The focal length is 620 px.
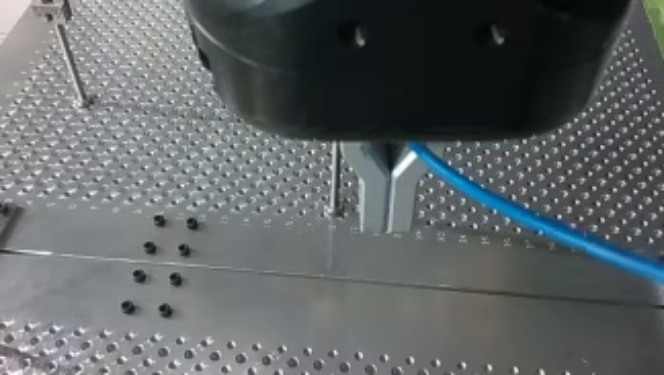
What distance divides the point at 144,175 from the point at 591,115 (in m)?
0.478

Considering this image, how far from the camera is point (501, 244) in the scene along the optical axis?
562 mm

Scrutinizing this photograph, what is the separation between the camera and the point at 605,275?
0.543 meters

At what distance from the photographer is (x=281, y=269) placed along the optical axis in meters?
0.540

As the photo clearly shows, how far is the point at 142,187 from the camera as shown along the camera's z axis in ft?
1.966

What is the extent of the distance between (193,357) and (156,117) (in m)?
0.286

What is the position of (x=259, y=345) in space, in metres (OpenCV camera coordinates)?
(-0.057, 0.124, 0.492)

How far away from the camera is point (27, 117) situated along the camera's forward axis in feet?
2.163

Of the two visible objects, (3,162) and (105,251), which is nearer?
(105,251)

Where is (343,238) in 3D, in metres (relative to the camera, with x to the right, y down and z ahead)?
(0.010, 0.047, 0.564)

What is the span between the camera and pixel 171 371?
0.474 meters

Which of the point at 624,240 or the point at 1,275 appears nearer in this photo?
the point at 1,275

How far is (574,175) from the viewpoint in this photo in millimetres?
623

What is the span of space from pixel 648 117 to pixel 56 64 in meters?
0.669

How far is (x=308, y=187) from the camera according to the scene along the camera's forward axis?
0.605 meters

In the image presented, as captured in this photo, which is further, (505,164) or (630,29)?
(630,29)

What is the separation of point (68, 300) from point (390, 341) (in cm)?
26.4
